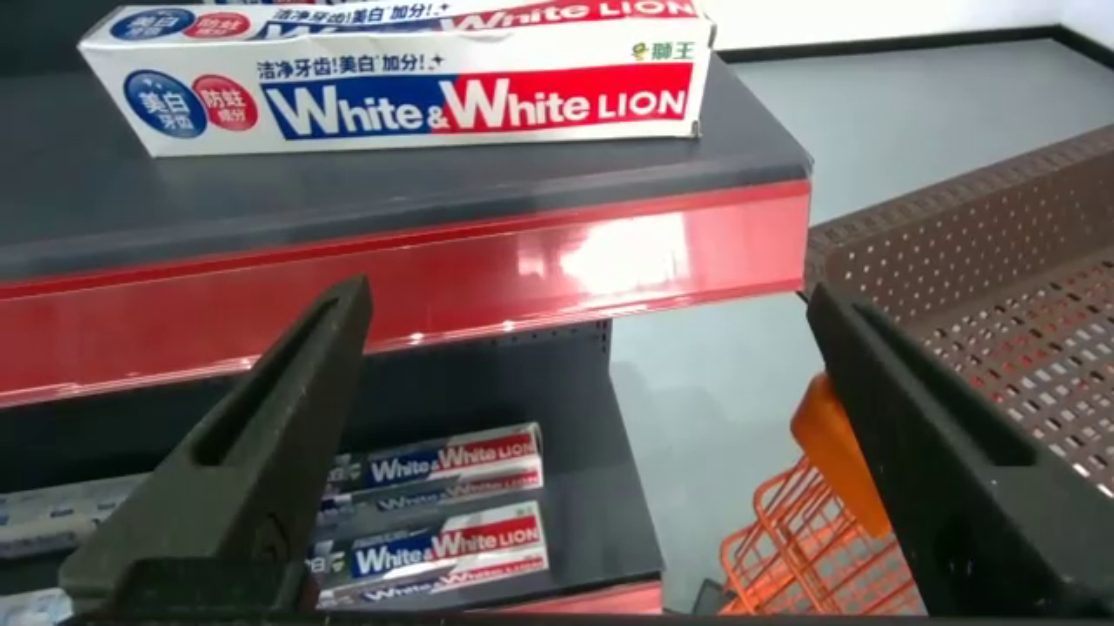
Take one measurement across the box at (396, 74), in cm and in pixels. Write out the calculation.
Real size ≈ 21.5 cm
Edges: (101, 83), (708, 65)
Size in pixels = √((708 − 101)² + (83 − 65)²) = 607 px
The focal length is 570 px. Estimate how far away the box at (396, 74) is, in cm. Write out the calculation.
Depth = focal length × real size / size in pixels = 570 × 21.5 / 607 = 20.2 cm
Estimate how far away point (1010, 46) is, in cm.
207.3
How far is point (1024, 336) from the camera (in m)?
0.317
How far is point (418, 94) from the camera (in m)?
0.208
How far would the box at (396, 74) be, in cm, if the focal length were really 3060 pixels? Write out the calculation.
Depth = focal length × real size / size in pixels = 3060 × 21.5 / 607 = 108.4 cm
